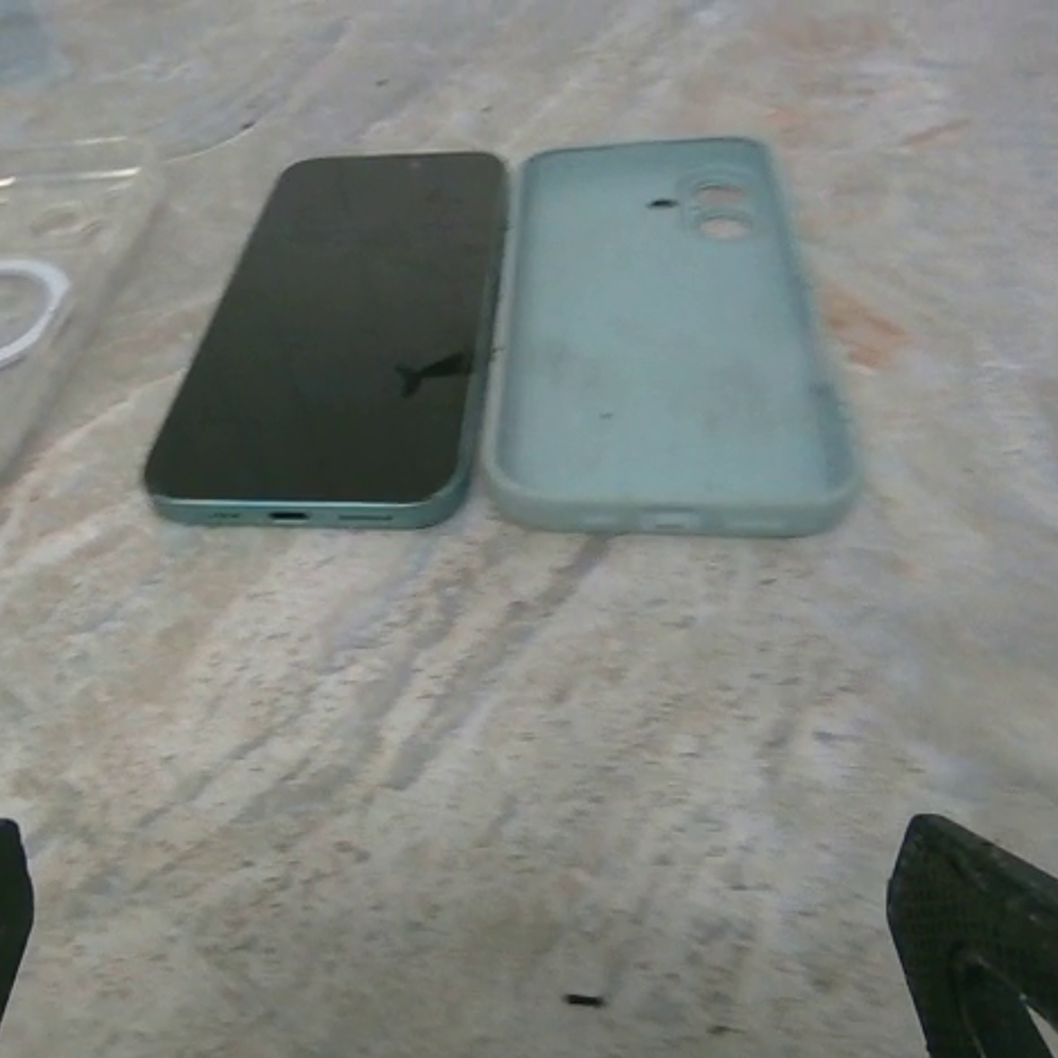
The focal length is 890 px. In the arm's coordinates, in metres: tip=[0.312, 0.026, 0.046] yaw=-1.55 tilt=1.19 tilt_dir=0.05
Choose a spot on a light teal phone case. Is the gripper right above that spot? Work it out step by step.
Light teal phone case: at (668, 401)
Spot straight below the gripper: (483, 980)
Offset right in the picture: about 0.046 m
Offset up in the picture: about 0.122 m
Picture right, in the arm's axes = (cos(yaw), sin(yaw)) = (cos(-1.55), sin(-1.55)) = (0.021, -1.000)
Picture up, in the arm's axes = (-sin(yaw), cos(yaw)) = (1.000, 0.021)
Move = offset right * picture right + offset up * picture up = 0.046 * (0.021, -1.000) + 0.122 * (1.000, 0.021) = (0.123, -0.043) m
Goal = tip + move = (0.312, 0.026) + (0.123, -0.043) = (0.435, -0.017) m
Distance to move = sqrt(0.123^2 + (-0.043)^2) = 0.130 m
Lined up (within 0.02 m)? 0.130 >= 0.02, so no
